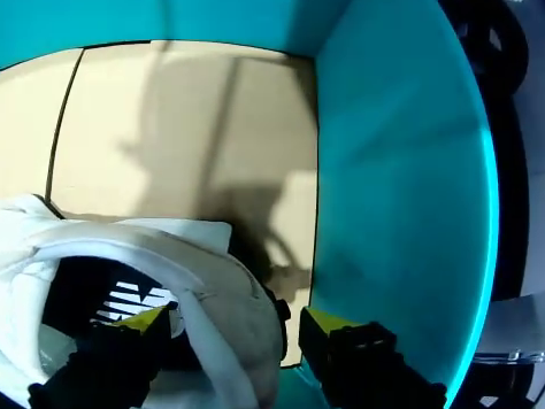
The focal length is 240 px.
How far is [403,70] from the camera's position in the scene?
0.092m

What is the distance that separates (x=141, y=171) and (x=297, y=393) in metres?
0.193

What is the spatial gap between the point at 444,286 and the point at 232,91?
0.595 ft

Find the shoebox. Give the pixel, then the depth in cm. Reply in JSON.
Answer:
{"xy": [197, 120], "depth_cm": 16.4}

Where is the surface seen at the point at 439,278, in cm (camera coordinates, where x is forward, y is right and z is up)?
(7.2, 6.3, -2.6)

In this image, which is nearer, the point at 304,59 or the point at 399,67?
the point at 399,67

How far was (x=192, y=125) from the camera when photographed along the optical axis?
6.43 inches

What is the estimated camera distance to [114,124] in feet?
0.483

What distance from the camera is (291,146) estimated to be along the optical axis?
0.598ft

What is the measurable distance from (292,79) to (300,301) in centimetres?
18.0

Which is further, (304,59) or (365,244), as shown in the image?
(304,59)

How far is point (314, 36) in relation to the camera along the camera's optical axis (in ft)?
0.531

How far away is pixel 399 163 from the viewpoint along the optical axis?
0.330ft

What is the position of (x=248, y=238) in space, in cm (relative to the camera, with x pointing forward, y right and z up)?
(16.9, -1.6, -2.4)

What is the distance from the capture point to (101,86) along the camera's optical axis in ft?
0.474

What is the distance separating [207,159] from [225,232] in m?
0.053

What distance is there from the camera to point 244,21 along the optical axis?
0.147 metres

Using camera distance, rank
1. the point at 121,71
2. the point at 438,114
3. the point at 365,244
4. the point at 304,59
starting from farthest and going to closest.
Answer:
the point at 304,59 → the point at 121,71 → the point at 365,244 → the point at 438,114
